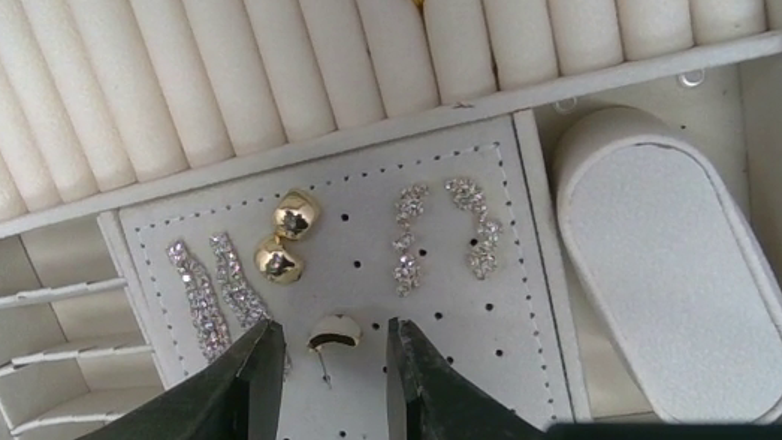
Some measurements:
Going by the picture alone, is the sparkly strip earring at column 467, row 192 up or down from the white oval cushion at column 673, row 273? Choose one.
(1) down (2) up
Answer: 2
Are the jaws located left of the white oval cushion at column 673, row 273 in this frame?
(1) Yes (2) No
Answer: 1
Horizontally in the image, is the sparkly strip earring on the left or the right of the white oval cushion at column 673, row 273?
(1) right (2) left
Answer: 2
